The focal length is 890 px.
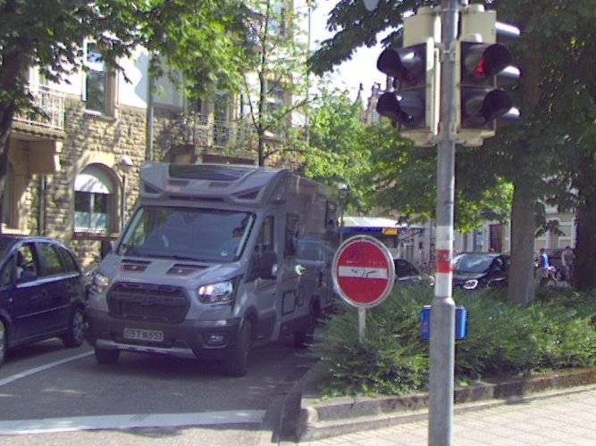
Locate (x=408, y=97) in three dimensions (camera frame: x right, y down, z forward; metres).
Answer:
(0.69, -0.75, 5.60)

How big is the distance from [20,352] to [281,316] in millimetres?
3529

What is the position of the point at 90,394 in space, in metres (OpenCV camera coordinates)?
(-2.04, 1.62, 8.57)

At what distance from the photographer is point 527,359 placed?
9427mm

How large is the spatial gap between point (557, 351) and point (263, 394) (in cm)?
328

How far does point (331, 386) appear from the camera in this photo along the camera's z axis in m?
7.99

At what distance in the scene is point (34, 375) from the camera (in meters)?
9.49

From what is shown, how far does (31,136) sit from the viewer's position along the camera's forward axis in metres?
24.1

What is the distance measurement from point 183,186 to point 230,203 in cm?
65

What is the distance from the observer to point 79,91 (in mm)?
26165

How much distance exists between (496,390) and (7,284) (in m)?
5.83

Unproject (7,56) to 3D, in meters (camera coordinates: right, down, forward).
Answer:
(-5.81, -3.19, 17.59)

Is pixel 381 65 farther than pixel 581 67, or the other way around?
pixel 581 67

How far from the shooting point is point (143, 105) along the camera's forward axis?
2841 cm

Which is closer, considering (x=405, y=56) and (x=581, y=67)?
(x=405, y=56)

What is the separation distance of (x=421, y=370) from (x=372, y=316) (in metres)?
0.77

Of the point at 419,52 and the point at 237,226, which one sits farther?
the point at 237,226

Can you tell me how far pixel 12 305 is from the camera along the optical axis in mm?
10618

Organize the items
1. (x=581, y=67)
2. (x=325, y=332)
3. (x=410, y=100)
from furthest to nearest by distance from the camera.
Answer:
1. (x=581, y=67)
2. (x=325, y=332)
3. (x=410, y=100)

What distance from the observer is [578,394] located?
905 centimetres

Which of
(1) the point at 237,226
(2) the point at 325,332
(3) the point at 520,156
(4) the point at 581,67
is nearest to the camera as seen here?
(2) the point at 325,332

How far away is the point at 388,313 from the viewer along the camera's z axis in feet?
29.0

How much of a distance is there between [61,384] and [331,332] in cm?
307
